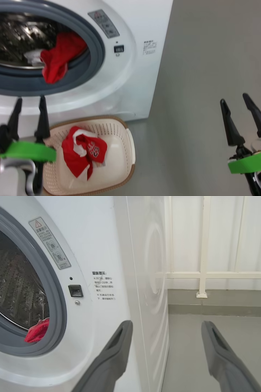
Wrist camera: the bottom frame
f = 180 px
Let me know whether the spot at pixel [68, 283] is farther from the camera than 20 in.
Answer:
no
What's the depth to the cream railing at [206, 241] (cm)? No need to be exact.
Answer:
103 cm
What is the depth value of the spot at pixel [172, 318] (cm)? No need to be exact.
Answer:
108 cm
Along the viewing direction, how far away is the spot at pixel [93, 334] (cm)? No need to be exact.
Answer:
33 cm
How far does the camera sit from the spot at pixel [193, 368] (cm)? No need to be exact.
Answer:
68 cm
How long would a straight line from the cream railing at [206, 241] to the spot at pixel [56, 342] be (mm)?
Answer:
981 mm
